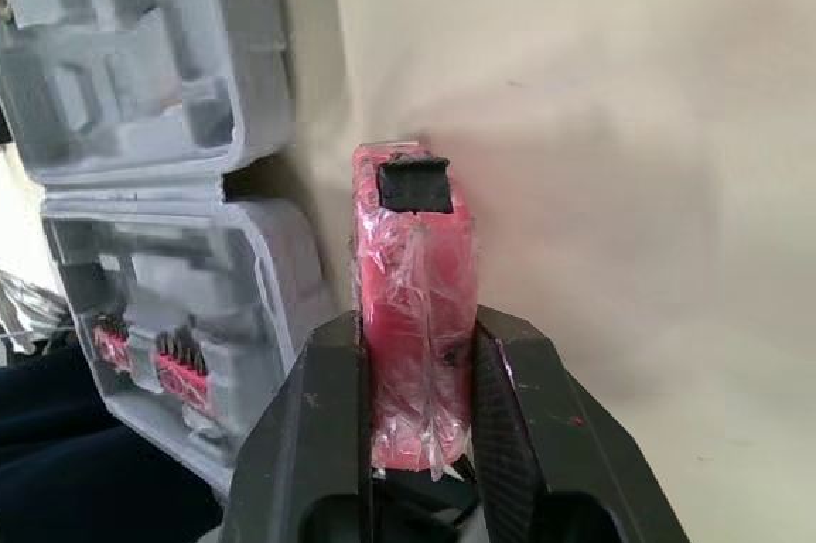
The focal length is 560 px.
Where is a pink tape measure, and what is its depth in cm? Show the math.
Position in the image: (413, 259)
Edge pixels: (363, 314), (477, 307)
Apparent size = √((477 − 363)² + (314 − 307)²) = 114 px
Actual size ≈ 1.7 cm
Depth = focal length × actual size / apparent size = 560 × 1.7 / 114 = 8.4 cm
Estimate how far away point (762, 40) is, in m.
0.074
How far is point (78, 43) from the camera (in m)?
0.221
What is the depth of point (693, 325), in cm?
9.2
